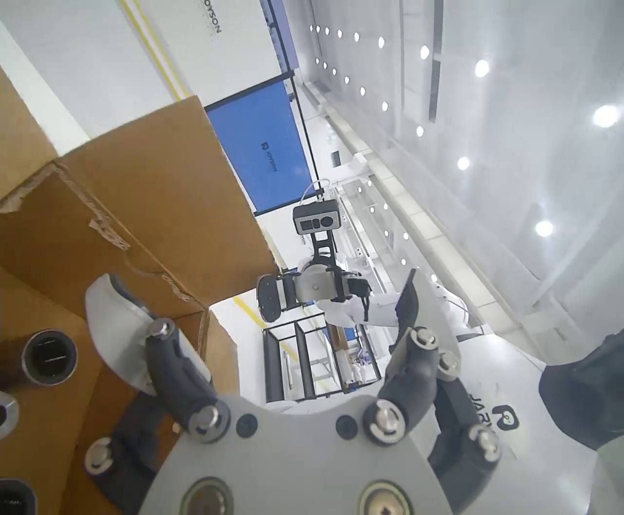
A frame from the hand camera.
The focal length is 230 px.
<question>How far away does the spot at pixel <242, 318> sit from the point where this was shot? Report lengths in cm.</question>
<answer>231.4 centimeters</answer>
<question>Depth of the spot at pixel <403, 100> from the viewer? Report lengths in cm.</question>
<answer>521.5 centimeters</answer>
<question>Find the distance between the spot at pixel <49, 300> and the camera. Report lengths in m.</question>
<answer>0.233 meters</answer>
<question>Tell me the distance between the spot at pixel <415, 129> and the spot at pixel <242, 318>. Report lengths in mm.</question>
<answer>5776 millimeters</answer>
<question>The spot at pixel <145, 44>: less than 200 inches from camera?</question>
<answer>Yes</answer>
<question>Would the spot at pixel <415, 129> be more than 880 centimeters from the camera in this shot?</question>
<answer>No</answer>
